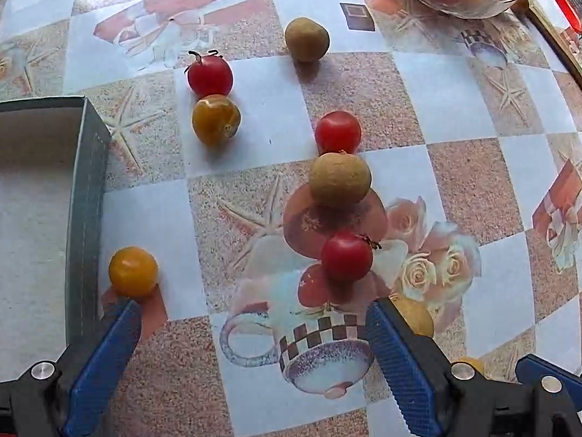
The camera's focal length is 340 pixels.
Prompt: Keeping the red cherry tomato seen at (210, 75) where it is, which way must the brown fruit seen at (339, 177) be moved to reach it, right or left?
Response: left

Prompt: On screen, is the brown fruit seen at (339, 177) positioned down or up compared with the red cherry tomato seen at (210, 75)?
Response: down

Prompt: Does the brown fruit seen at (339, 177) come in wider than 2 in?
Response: no

